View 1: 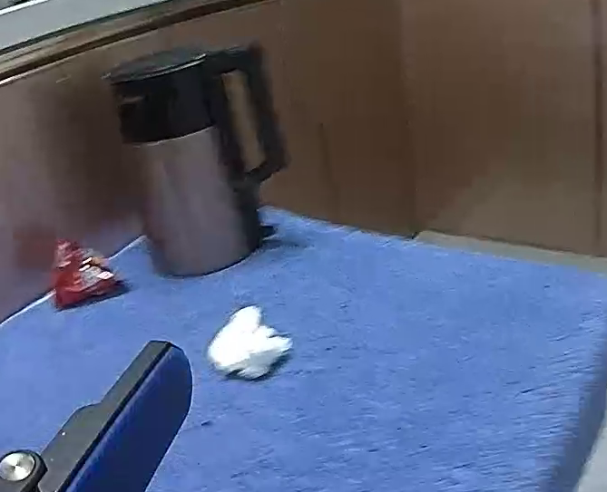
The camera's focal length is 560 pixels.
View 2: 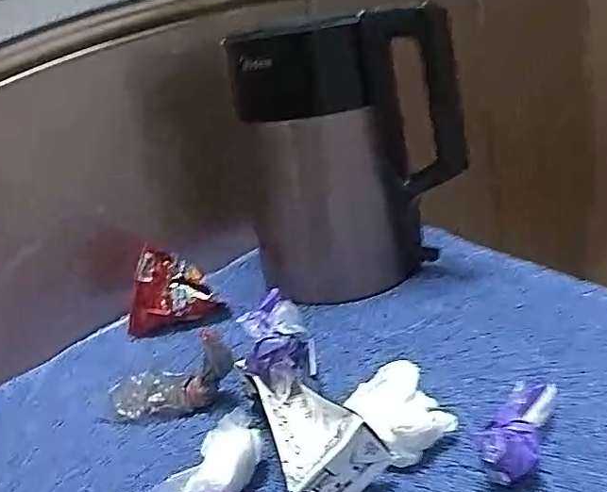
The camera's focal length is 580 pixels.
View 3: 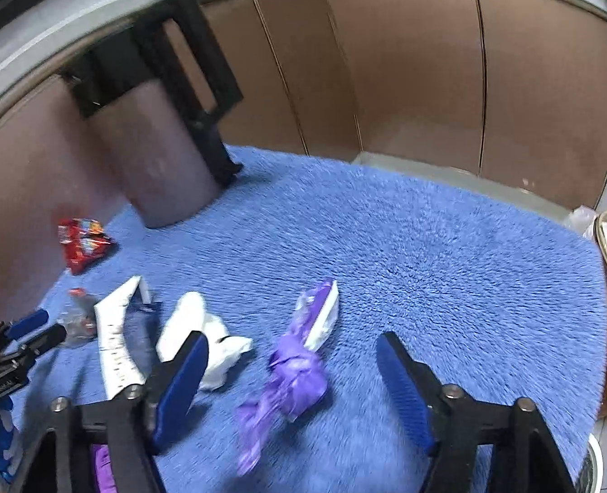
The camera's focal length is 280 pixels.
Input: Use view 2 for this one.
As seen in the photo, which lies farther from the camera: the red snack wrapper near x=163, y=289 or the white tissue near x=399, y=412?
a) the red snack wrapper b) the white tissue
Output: a
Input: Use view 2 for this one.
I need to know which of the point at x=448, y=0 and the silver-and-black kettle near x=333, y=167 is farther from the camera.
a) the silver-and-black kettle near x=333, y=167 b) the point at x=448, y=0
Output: b
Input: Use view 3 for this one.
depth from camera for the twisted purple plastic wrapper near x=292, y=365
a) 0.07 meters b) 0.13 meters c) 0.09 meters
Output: b
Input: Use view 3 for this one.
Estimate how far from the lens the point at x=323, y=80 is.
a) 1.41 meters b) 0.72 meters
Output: b
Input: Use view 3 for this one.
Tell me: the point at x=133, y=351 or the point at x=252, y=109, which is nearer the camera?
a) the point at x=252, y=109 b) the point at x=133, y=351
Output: b
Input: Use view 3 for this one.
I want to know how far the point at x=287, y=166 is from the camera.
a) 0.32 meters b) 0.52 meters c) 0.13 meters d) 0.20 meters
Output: a
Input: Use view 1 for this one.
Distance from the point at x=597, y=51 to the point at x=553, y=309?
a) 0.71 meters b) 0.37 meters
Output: a
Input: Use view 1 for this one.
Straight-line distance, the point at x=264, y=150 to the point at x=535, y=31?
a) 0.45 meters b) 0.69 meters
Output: b
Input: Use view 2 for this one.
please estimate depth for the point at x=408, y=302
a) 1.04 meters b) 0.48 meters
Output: b
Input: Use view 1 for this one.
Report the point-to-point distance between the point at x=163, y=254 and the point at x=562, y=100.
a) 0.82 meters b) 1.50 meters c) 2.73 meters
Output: a
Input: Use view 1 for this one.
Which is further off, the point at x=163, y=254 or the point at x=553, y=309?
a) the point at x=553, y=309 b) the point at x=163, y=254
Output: b
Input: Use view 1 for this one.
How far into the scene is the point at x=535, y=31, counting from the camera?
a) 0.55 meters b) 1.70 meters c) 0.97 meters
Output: c
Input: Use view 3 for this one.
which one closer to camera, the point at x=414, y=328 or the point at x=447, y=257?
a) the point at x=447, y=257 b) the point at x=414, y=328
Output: b
